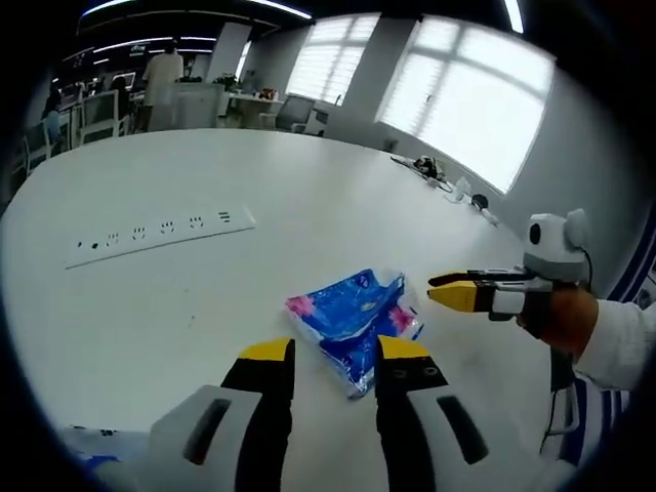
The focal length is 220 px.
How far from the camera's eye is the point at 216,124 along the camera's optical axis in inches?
40.33

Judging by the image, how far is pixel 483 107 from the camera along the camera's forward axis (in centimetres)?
142.3

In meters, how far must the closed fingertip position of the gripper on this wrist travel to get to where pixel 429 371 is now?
0.067

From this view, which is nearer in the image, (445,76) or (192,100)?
(192,100)

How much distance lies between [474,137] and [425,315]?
2.163 metres

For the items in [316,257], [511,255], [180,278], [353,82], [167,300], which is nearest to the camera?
[167,300]

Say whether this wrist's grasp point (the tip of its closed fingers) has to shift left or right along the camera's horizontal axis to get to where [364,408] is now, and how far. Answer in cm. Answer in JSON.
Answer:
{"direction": "right", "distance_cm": 2.8}

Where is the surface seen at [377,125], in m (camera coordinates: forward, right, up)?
(2.327, 0.525, 1.445)

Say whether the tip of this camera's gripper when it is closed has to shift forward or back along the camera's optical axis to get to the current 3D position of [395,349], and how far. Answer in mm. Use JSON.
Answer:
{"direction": "back", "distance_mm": 31}

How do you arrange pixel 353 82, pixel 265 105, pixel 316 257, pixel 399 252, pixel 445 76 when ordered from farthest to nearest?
pixel 265 105
pixel 353 82
pixel 445 76
pixel 399 252
pixel 316 257

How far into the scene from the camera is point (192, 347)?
13.3cm

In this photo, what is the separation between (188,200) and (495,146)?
2.291 meters

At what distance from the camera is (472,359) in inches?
8.45

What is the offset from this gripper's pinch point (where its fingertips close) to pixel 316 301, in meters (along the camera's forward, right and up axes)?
(0.089, -0.016, -0.008)

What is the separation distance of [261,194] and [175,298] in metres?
0.241

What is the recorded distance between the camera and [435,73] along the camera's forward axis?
164.1cm

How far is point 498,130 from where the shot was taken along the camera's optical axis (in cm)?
139.3

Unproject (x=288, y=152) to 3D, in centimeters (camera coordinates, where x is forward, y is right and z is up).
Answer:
(59.5, -13.8, 27.3)

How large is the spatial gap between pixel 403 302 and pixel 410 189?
602 millimetres

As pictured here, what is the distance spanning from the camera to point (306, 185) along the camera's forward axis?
1.453 ft

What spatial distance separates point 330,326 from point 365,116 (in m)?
2.819

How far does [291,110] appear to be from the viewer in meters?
2.395

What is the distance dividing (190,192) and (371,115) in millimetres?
2646

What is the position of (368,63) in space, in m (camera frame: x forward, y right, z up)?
(2.115, 0.451, 2.419)

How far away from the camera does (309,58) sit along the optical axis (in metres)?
2.866

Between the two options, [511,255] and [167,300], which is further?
[511,255]

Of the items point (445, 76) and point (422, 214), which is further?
point (445, 76)
